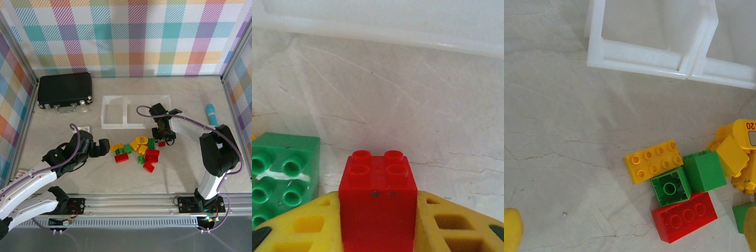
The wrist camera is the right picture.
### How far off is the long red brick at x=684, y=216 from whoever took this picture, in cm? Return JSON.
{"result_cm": 22.6}

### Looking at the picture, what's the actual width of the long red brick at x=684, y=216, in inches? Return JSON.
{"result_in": 1.2}

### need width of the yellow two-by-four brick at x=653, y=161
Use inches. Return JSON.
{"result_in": 1.2}

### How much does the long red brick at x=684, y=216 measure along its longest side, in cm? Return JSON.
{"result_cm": 6.6}

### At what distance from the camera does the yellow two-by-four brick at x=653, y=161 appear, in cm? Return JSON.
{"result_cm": 24.3}

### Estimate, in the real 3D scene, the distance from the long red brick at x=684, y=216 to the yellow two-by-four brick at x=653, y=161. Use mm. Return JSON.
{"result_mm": 64}

